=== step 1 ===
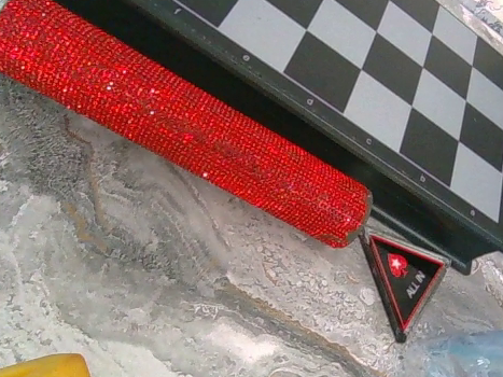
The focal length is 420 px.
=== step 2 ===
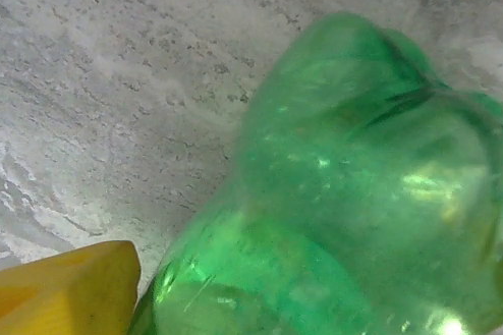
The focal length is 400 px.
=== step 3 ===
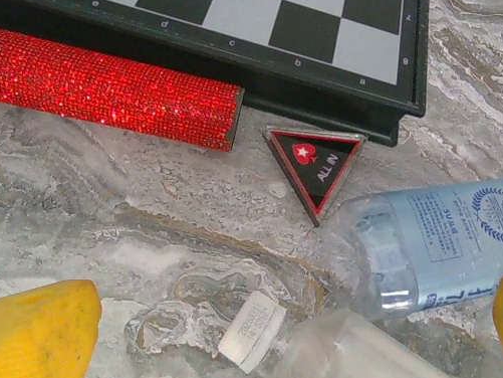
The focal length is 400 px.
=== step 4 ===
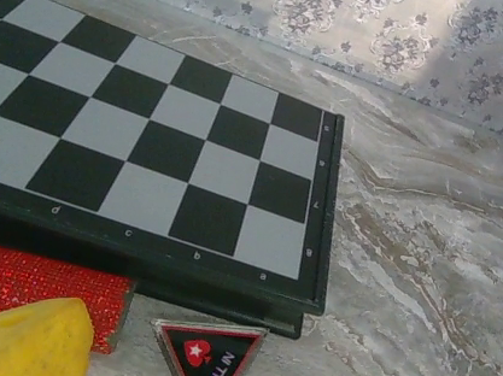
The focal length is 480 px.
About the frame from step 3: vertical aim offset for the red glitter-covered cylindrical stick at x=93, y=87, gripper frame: up: 1.5cm
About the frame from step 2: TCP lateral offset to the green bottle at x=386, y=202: right: 1.1cm
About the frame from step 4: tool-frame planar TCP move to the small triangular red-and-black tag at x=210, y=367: left: 6.3cm, down: 15.4cm
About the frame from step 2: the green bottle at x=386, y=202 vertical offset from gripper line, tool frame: up: 2.9cm
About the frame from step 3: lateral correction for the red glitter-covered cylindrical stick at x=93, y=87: left: 10.3cm
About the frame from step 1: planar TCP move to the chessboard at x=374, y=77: right: 4.6cm, up: 3.8cm
